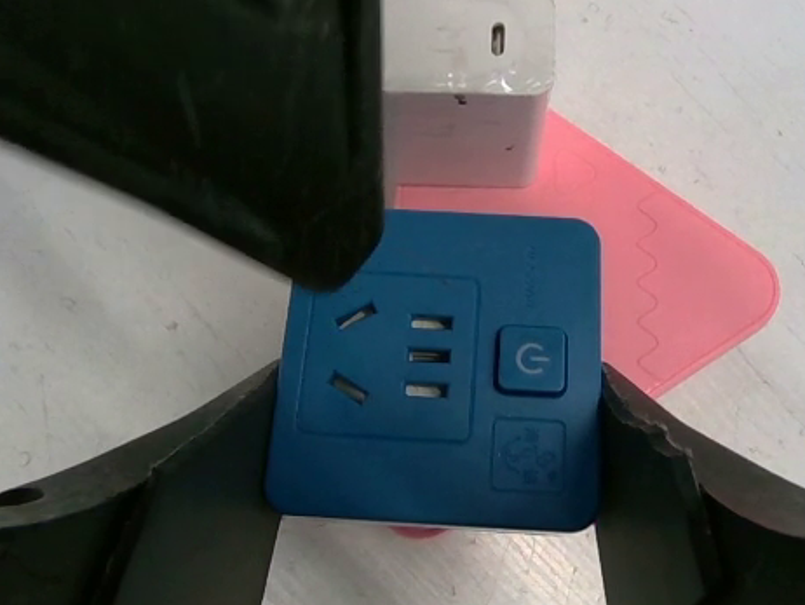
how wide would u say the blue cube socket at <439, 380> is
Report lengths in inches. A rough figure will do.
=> 2 in, roughly.
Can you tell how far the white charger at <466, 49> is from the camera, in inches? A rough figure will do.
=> 6 in from the camera.
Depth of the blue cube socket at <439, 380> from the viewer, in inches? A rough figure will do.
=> 5 in, roughly.
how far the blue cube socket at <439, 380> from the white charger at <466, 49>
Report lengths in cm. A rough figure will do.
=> Just about 8 cm.
